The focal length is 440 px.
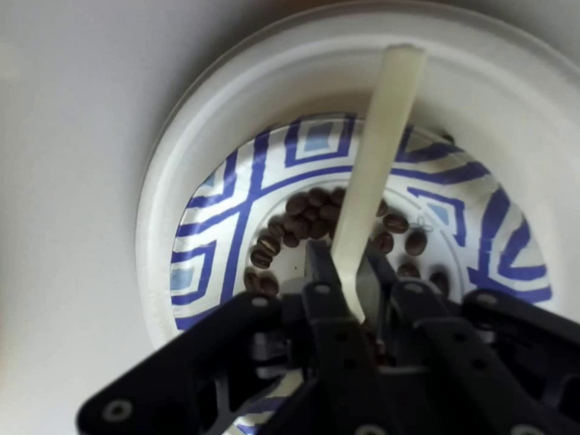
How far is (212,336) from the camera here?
10.5cm

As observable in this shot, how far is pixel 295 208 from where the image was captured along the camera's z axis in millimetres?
198

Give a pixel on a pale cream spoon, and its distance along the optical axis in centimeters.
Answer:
(376, 145), 14.0 centimeters

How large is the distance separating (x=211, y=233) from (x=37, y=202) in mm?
146

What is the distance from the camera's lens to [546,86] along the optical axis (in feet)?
0.503

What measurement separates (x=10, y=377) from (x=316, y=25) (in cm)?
31.3

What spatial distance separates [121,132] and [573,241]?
213 mm

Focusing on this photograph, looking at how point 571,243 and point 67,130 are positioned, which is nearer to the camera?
point 571,243

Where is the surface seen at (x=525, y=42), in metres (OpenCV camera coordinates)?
(0.079, -0.059, 0.154)

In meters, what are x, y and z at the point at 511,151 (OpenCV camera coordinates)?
(0.081, -0.024, 0.168)

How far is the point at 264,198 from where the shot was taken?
0.195m

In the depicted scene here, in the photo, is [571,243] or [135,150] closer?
[571,243]

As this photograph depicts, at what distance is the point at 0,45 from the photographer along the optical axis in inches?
10.01

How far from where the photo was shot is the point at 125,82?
23.1cm

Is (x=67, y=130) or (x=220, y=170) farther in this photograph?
(x=67, y=130)

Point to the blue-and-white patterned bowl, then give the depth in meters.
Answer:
(214, 260), 0.194 meters

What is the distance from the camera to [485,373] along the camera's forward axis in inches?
3.50

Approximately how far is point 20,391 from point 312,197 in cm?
26.7

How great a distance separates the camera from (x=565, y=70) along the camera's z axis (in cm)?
15.2
